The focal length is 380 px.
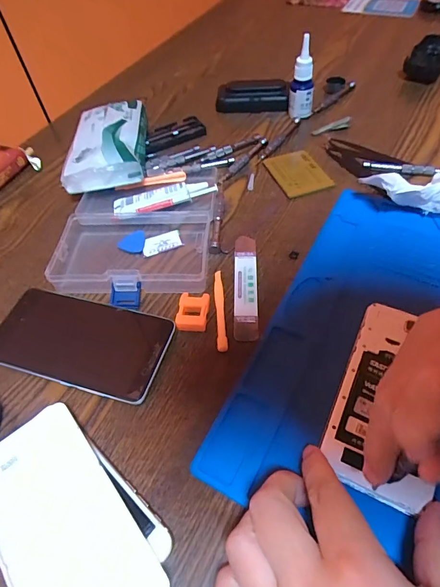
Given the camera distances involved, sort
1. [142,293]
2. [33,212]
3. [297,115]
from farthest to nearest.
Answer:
[297,115]
[33,212]
[142,293]

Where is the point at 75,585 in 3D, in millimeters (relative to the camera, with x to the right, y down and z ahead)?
(-82, 166, 216)

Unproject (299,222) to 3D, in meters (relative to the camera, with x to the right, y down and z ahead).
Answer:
(0.082, -0.073, 0.392)

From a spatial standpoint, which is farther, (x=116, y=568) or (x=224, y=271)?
(x=224, y=271)

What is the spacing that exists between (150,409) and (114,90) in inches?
21.43

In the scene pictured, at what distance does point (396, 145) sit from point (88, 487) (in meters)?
0.476

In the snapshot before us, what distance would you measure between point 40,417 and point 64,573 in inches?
3.94

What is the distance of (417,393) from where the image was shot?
0.154m

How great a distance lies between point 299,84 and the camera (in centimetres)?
47.9

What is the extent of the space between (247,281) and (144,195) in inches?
6.19

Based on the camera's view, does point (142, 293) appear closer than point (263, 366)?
No

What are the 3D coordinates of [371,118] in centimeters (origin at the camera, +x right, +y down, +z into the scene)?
(19.9, -23.0, 49.8)

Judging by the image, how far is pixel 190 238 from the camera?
391 mm

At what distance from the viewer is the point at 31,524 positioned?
0.235 meters

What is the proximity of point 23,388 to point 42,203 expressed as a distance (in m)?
0.242

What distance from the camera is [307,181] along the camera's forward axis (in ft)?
1.392

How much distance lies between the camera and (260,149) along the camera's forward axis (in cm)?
47.4

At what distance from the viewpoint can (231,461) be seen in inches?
10.02

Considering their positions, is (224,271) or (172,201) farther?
(172,201)

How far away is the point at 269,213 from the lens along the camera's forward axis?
1.331ft

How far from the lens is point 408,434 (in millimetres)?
158

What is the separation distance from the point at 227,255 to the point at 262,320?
0.268 ft

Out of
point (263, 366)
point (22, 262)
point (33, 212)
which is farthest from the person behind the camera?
point (33, 212)
